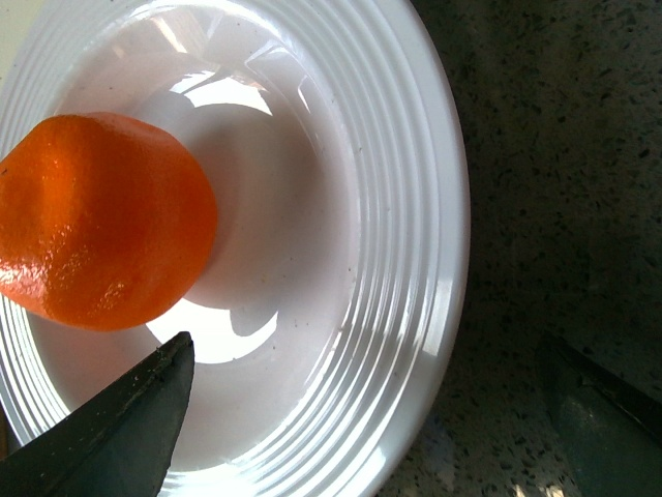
Q: Answer false or true: in the wrist camera view, the gripper is to the left of the orange at column 109, row 204.
A: false
Q: Would nudging the camera rightward bring the orange at column 109, row 204 closer to the middle of the view?
A: no
